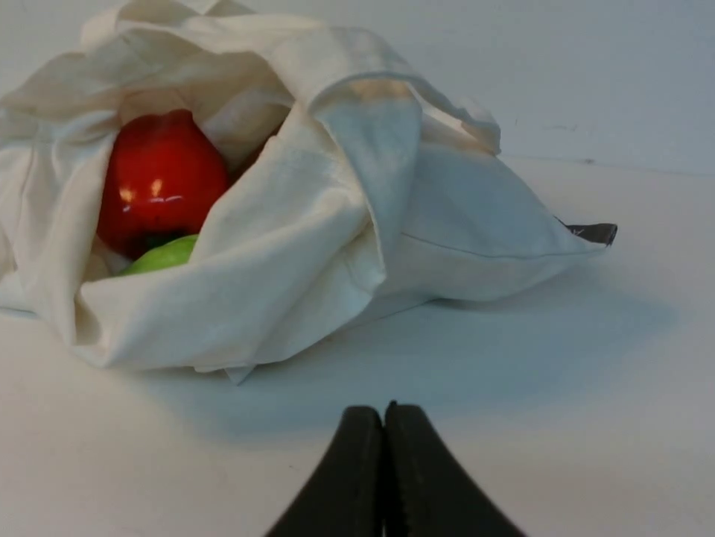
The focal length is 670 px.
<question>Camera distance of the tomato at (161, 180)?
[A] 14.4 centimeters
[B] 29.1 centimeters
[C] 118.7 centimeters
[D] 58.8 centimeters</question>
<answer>B</answer>
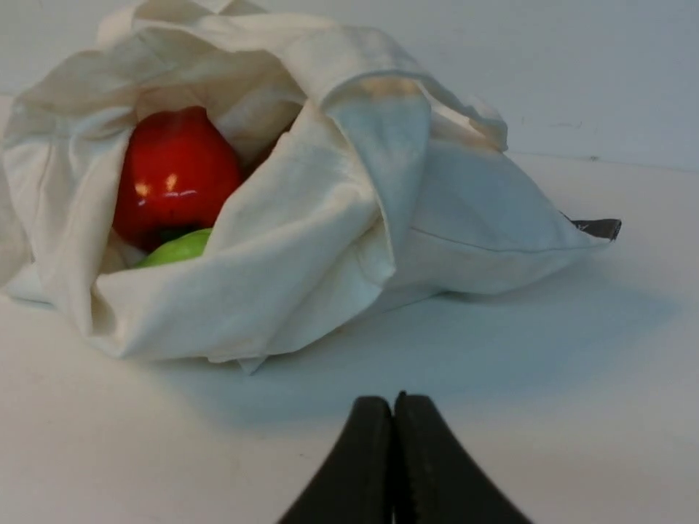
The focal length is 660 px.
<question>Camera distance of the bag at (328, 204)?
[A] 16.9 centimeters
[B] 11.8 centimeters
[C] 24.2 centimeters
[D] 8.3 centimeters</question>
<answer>C</answer>
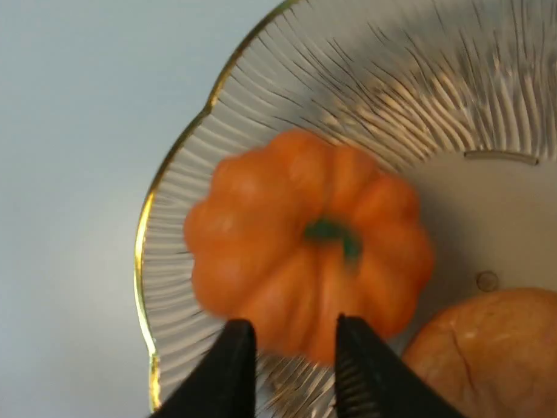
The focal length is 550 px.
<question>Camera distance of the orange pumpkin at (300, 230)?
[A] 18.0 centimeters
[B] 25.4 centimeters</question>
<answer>A</answer>
